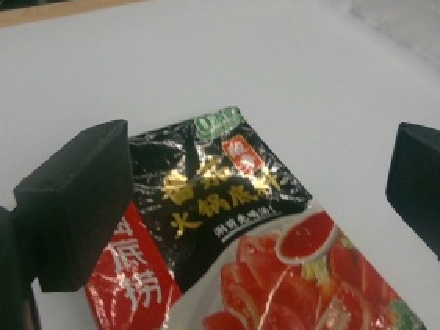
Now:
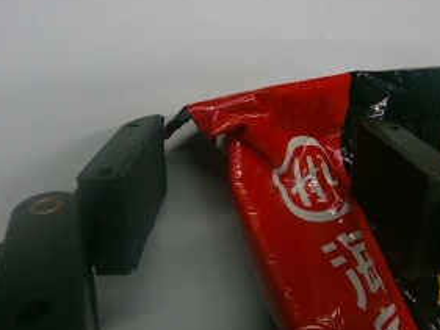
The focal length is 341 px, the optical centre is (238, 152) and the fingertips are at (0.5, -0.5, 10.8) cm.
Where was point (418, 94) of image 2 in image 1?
[164, 142]
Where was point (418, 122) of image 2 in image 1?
[170, 156]
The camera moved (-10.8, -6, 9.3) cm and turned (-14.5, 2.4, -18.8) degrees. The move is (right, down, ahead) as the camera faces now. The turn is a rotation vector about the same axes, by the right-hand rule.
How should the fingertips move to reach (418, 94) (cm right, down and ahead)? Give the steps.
Same point in image 1: (164, 142)
Lens distortion: small
Corrected for the turn = (164, 142) rotated by (14.5, -2.4, 18.8) degrees = (167, 26)
Shift in x = 167 - 418 = -251 px
Pixels from centre = 167 - 238 = -71 px
Depth = (focal length * move right - pixels from centre * move ahead) / shift = (341 * (-10.8) - (-71) * 9.3) / (-251) = (-3682.8 - (-660.3)) / (-251) = -3022.5 / (-251) = 12.0 cm
Right of the camera = (x - centre x) * depth / focal length = (418 - 238) * 12.0 / 341 = 6.3 cm
Down from the camera = (y - centre y) * depth / focal length = (94 - 152) * 12.0 / 341 = -2.0 cm
Offset = (right, down, depth) - fingertips = (6.3, -2.0, 12.0) - (0.5, -0.5, 10.8) = (5.8, -1.5, 1.2) cm
Between the fingers? no
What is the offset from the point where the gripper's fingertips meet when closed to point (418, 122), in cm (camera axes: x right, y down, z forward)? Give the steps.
Same point in image 1: (170, 156)
Lens distortion: small
Corrected for the turn = (170, 156) rotated by (14.5, -2.4, 18.8) degrees = (169, 43)
Shift in x = 169 - 418 = -249 px
Pixels from centre = 169 - 238 = -69 px
Depth = (focal length * move right - pixels from centre * move ahead) / shift = (341 * (-10.8) - (-69) * 9.3) / (-249) = (-3682.8 - (-641.7)) / (-249) = -3041.1 / (-249) = 12.2 cm
Right of the camera = (x - centre x) * depth / focal length = (418 - 238) * 12.2 / 341 = 6.4 cm
Down from the camera = (y - centre y) * depth / focal length = (122 - 152) * 12.2 / 341 = -1.1 cm
Offset = (right, down, depth) - fingertips = (6.4, -1.1, 12.2) - (0.5, -0.5, 10.8) = (5.9, -0.6, 1.4) cm
Between the fingers? no
